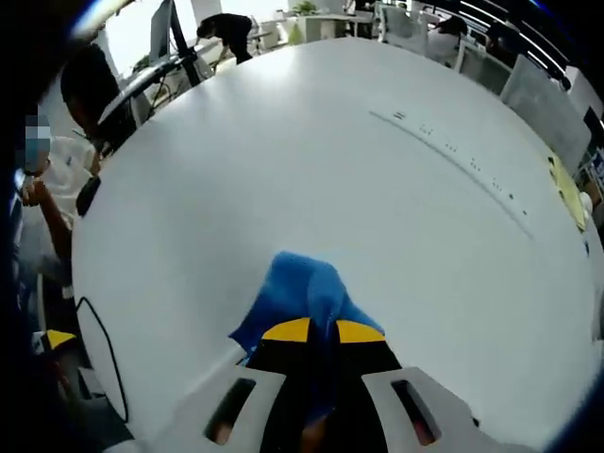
Compute the depth of the point at (455, 219) in camera coordinates. In millimeters, please. Answer in JSON.
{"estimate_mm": 164}
Depth to the point at (380, 338), please. In millimeters, please. Answer in JSON.
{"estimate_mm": 83}
Give the range difference of the point at (387, 68) relative to the point at (390, 229). In millimeters, please. Answer in JSON.
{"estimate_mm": 174}
Measure the point at (455, 219) to the point at (193, 293), straight line. In millimeters, please. Answer in JSON.
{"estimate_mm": 257}
Does the point at (300, 230) appear deeper in the image than the point at (274, 273)? Answer in JSON.
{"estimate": true}
Let me know the depth of the point at (193, 293). In millimeters, please. Answer in JSON.
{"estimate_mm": 146}
